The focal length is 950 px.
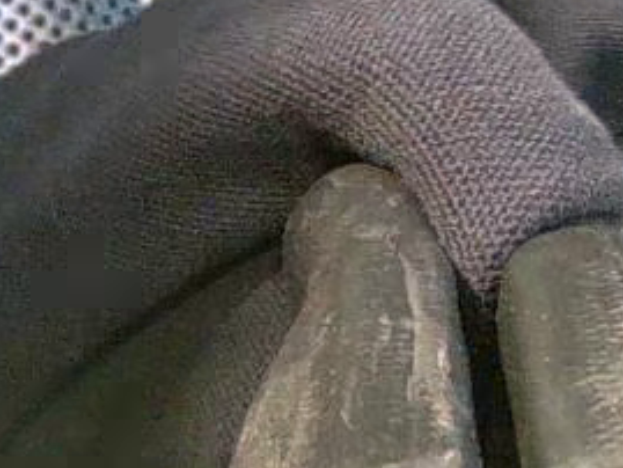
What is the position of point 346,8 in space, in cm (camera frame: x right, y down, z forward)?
(0.3, -2.2, 9.1)

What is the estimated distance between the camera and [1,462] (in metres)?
0.128

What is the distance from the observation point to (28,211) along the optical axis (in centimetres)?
11.5

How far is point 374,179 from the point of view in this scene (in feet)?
0.268

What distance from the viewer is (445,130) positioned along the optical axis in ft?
0.260

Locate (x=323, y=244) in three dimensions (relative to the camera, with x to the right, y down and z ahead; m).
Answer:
(0.001, 0.001, 0.076)

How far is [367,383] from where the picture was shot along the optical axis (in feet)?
0.202

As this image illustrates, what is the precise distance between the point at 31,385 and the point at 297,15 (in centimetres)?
5.8

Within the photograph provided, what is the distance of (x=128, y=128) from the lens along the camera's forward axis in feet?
0.340

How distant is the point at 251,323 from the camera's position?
0.332 feet

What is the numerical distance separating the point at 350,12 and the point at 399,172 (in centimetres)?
1.8

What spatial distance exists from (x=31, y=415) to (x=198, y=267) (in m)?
0.035

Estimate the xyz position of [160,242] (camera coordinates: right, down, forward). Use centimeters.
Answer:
(-1.6, 0.1, 10.5)

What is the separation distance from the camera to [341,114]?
8.7 cm

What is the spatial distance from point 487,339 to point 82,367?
59mm

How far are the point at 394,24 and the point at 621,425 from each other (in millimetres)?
44

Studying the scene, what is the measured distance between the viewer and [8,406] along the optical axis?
0.407ft
